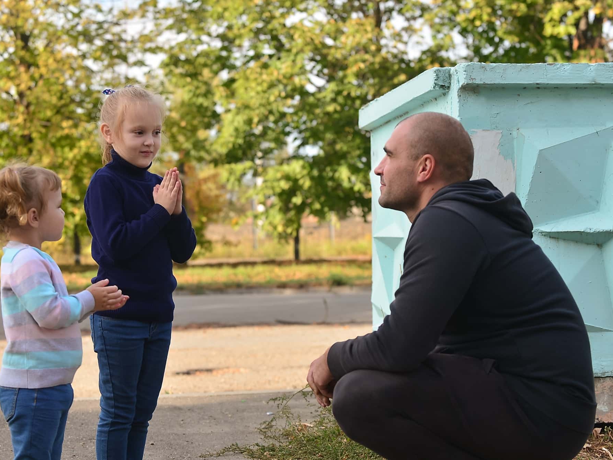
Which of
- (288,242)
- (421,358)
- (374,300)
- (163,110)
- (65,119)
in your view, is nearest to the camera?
(421,358)

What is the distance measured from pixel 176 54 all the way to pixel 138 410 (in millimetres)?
14803

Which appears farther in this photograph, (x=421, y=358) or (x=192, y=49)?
(x=192, y=49)

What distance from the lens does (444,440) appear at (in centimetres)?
238

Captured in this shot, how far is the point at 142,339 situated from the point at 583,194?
223cm

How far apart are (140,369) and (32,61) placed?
1444cm

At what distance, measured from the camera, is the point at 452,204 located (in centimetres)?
230

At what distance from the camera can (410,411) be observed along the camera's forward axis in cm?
237

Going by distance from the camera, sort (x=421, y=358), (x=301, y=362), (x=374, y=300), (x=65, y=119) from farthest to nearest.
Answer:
1. (x=65, y=119)
2. (x=301, y=362)
3. (x=374, y=300)
4. (x=421, y=358)

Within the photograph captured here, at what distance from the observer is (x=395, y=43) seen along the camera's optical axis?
16.3 m

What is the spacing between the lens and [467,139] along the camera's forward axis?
2.52 meters

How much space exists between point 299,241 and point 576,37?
9530mm

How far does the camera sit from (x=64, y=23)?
1609 cm

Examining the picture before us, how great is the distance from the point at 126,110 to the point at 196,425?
218 centimetres

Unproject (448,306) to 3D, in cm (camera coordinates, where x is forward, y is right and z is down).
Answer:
(223, 44, 24)

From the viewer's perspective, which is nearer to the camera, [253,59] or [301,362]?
[301,362]

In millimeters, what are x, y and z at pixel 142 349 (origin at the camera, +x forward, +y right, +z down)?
(3004, -689, 499)

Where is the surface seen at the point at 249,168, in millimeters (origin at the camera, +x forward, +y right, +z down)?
(16995, -1353, -1454)

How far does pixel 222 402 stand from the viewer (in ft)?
16.3

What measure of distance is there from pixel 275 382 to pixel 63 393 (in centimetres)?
343

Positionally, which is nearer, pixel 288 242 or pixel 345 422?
pixel 345 422

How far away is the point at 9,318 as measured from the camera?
269cm

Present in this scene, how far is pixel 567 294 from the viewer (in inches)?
93.7
